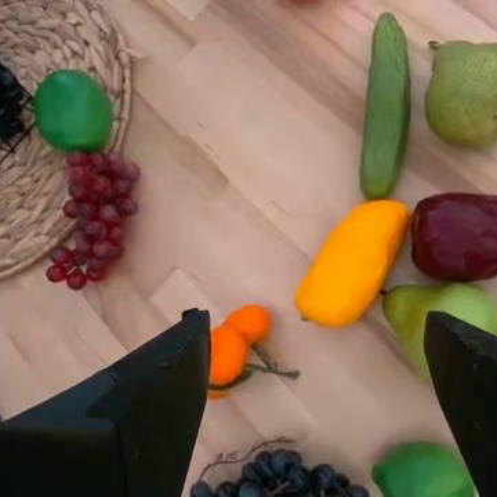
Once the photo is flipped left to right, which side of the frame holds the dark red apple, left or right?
left

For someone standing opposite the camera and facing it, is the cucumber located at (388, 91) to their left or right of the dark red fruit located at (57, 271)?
left

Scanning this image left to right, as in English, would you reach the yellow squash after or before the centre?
after

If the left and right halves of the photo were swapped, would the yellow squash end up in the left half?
yes

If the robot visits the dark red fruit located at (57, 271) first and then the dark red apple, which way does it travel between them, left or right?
right

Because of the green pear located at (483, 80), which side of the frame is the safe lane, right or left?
left

